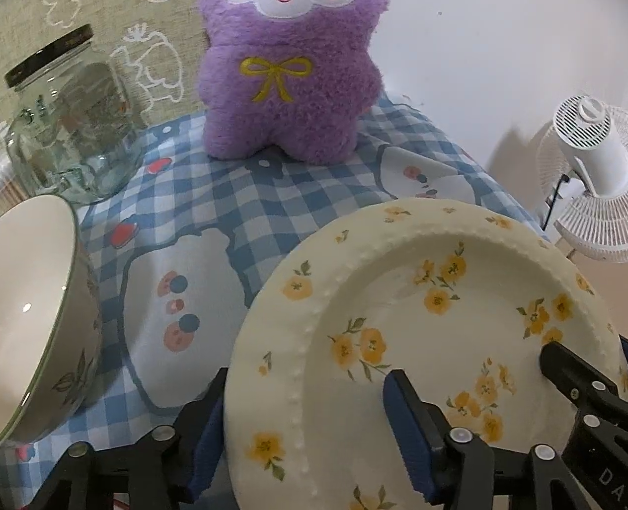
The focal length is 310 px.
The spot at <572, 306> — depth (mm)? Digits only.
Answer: 118
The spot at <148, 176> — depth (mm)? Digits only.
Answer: 215
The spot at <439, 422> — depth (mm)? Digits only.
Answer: 78
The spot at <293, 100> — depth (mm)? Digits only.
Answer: 177
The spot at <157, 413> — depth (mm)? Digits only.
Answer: 112
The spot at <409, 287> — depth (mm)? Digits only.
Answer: 141
